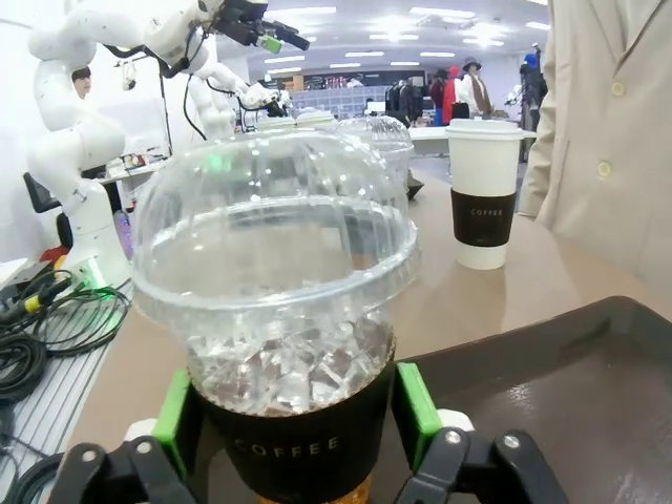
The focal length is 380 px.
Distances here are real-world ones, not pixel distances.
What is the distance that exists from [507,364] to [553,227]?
34.6 cm

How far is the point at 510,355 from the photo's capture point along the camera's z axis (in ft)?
0.819

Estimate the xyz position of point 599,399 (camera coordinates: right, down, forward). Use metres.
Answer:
(0.171, 0.086, 0.189)

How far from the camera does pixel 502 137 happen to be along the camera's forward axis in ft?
1.068

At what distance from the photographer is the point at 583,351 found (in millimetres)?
240

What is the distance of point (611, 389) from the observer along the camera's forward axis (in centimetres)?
19.3

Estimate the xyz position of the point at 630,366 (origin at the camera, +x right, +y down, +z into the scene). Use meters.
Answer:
(0.212, 0.073, 0.203)

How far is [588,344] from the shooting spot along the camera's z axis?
244mm

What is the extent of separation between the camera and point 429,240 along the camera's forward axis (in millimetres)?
519

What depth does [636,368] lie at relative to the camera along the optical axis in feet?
0.653

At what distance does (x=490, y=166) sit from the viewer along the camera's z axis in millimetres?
344

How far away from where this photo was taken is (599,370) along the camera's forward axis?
0.704 feet

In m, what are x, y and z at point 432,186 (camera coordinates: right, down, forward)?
(0.230, -0.170, 0.818)
